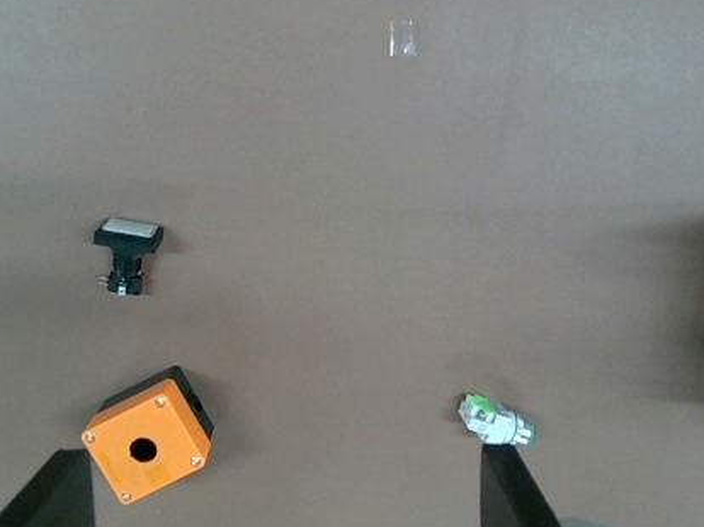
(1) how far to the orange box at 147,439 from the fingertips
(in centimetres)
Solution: Looks like 41.6 centimeters.
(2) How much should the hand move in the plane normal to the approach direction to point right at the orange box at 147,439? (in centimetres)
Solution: Move the gripper 14.1 centimeters to the left and 15.5 centimeters down.
